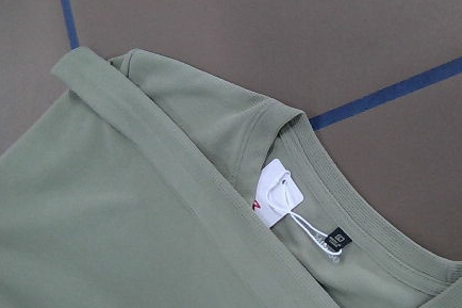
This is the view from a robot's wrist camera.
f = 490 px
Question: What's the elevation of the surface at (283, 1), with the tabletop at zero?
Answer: 0.000m

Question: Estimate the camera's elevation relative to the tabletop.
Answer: 0.334m

